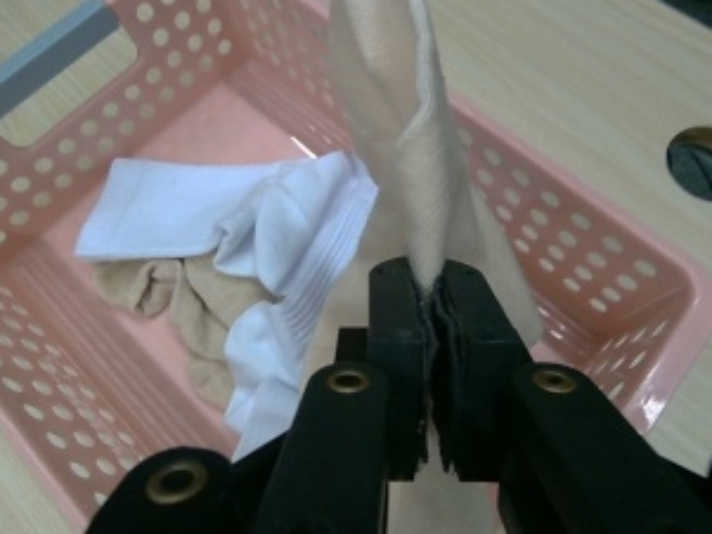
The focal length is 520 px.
Between the surface at (618,254) and the surface at (481,372), the distance is 15.2 centimeters.
Between the surface at (242,296) and the surface at (642,102), the one lying at greater depth is the surface at (642,102).
The distance between the lens and the surface at (625,369) is 18.7 centimeters.
